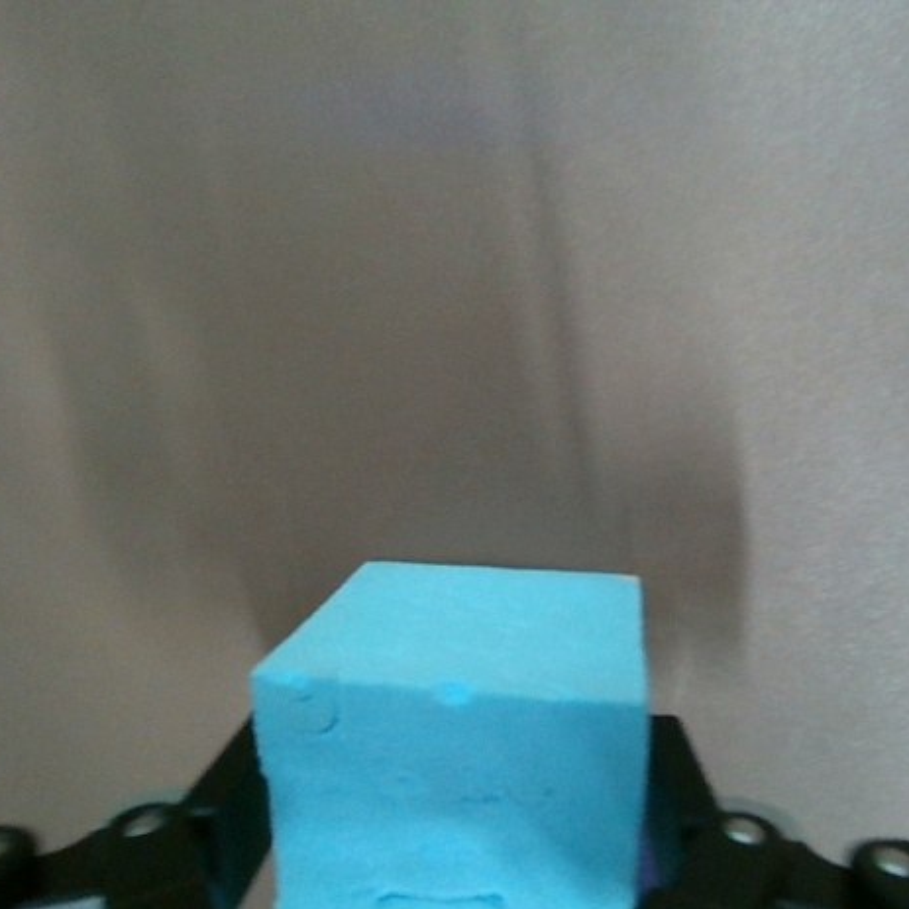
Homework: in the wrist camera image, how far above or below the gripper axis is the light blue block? Should be 1.2 inches up.
